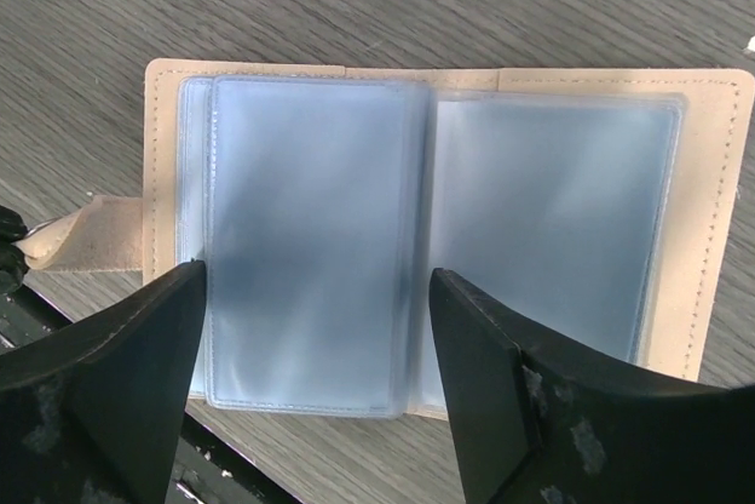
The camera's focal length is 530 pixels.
How far sideways must you move the gripper to be aligned with the tan card holder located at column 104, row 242 in metres?
Answer: 0.052 m left
